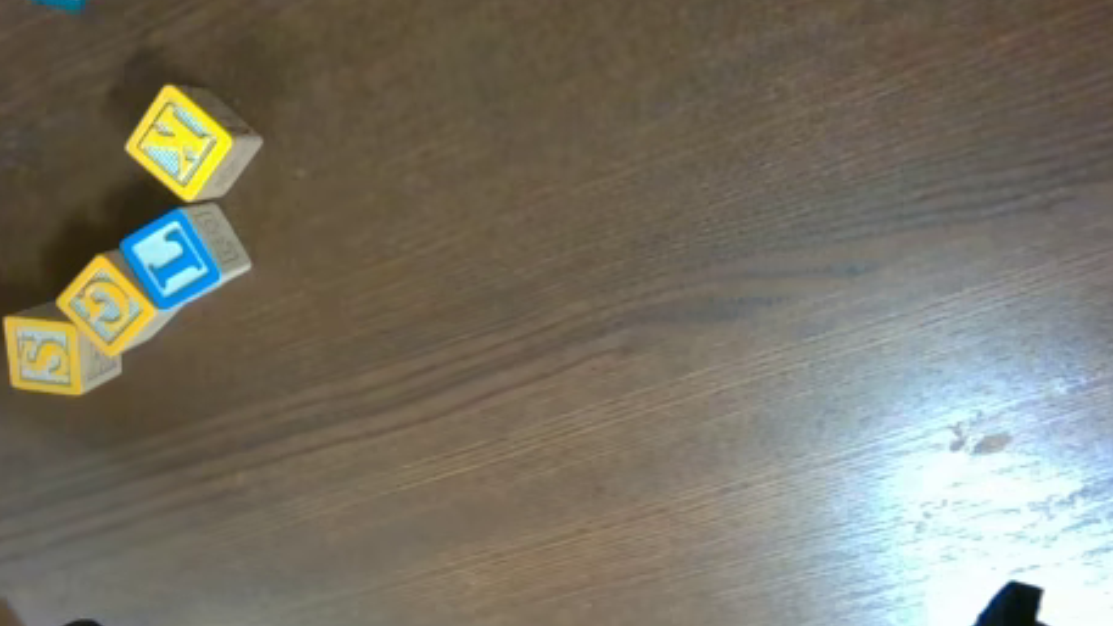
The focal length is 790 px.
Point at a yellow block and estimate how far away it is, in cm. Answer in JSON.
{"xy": [181, 142], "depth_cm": 28.6}
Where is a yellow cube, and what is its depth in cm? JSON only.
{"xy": [105, 300], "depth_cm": 30.7}
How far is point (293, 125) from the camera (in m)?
0.313
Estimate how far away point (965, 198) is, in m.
0.301
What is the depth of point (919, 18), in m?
0.284
